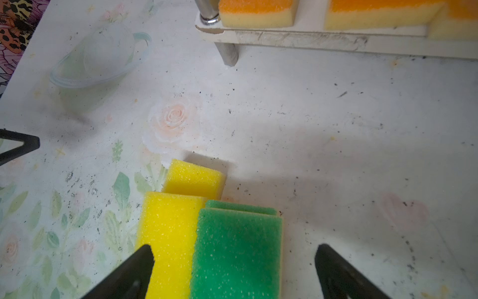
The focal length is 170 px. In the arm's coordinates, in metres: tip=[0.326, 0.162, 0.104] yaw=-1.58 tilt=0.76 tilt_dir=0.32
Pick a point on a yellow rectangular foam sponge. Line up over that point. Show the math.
Yellow rectangular foam sponge: pixel (243, 14)
Going straight down, the gripper lands at: (249, 239)
Error right in the picture ~ 0.002 m
Error up in the picture ~ 0.178 m
Picture right, in the arm's axes = (cos(yaw), sin(yaw)) = (cos(-1.58), sin(-1.58)) = (-0.009, -1.000)
Picture up, in the arm's axes = (-sin(yaw), cos(yaw)) = (1.000, -0.009)
Move = error right * picture right + error up * picture up = 0.002 * (-0.009, -1.000) + 0.178 * (1.000, -0.009) = (0.178, -0.004) m
Target = tip + move = (0.326, 0.162) + (0.178, -0.004) = (0.504, 0.158) m
Distance to move = sqrt(0.178**2 + (-0.004)**2) = 0.178 m
Lined up before moving (within 0.02 m)? 0.178 >= 0.02, so no
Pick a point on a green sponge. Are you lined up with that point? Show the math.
Green sponge: pixel (238, 247)
Going straight down, the gripper lands at: (249, 239)
Error right in the picture ~ -0.008 m
Error up in the picture ~ -0.005 m
Picture right, in the arm's axes = (cos(yaw), sin(yaw)) = (cos(-1.58), sin(-1.58)) = (-0.009, -1.000)
Picture up, in the arm's axes = (-sin(yaw), cos(yaw)) = (1.000, -0.009)
Move = error right * picture right + error up * picture up = -0.008 * (-0.009, -1.000) + (-0.005) * (1.000, -0.009) = (-0.005, 0.008) m
Target = tip + move = (0.326, 0.162) + (-0.005, 0.008) = (0.321, 0.170) m
Distance to move = sqrt((-0.005)**2 + 0.008**2) = 0.009 m
Lined up (within 0.02 m)? 0.009 < 0.02, so yes
